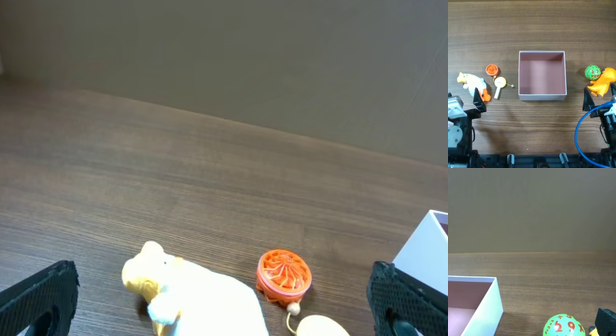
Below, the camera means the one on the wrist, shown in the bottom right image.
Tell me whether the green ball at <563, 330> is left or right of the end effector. right
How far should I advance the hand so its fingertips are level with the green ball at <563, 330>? about 93 millimetres
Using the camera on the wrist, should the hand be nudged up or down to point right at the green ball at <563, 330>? down
